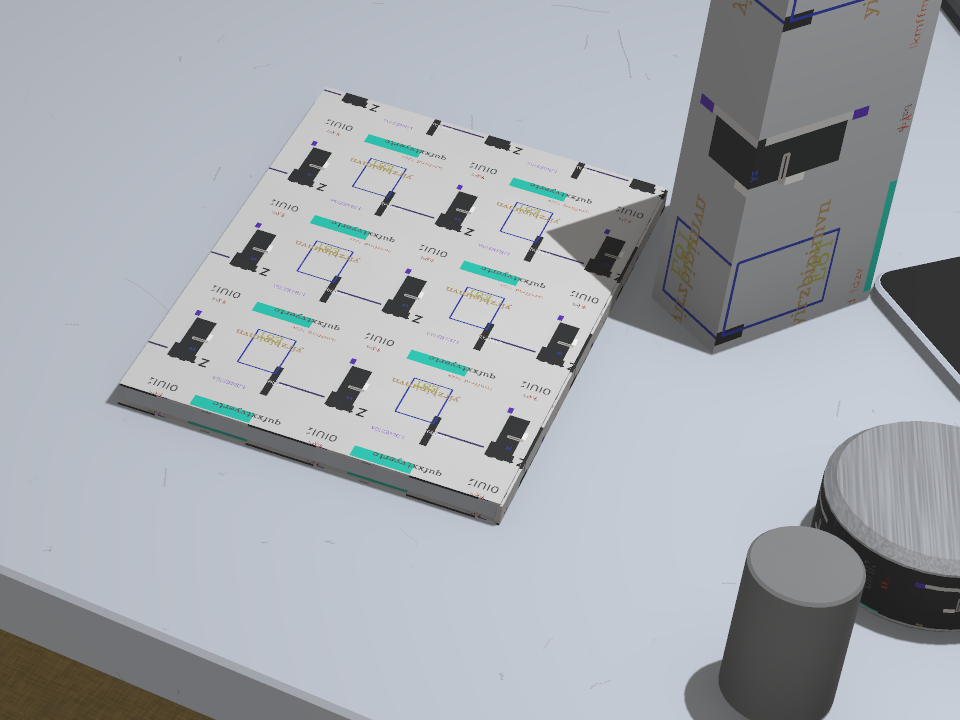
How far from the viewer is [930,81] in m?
1.560

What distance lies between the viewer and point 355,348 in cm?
134.3

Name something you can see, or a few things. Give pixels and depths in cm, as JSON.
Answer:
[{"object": "cylinder", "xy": [791, 624], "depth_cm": 119.3}]

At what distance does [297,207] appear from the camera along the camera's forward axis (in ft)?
4.622

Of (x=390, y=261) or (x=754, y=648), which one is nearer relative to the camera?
(x=754, y=648)

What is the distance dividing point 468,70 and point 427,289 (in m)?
0.173

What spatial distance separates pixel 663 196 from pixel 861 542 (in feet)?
0.782

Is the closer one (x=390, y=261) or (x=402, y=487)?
(x=402, y=487)

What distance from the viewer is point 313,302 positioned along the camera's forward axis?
136.2 cm

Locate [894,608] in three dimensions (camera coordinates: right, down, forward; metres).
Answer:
(0.149, 0.089, 1.266)

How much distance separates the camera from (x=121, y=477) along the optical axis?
128.3cm

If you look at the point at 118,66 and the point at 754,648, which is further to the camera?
the point at 118,66

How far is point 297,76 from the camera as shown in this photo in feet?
4.919

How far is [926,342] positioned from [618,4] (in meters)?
0.262

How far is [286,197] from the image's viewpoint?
141.3 centimetres

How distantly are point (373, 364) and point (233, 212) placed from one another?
4.61 inches

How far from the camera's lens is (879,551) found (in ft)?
4.122

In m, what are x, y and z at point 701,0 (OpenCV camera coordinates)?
(0.100, -0.162, 1.588)
